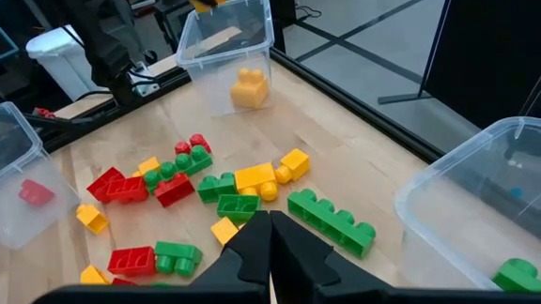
[request] At what distance from the camera does the small green block at (214,186) appear? Measure in m. Use a full sentence.
[reply] The camera depth at the small green block at (214,186) is 0.495 metres.
[request] What would you say the width of the red block at (132,260) is? Measure in m. Use a full sentence.
[reply] To grasp the red block at (132,260), the gripper must open about 0.039 metres.
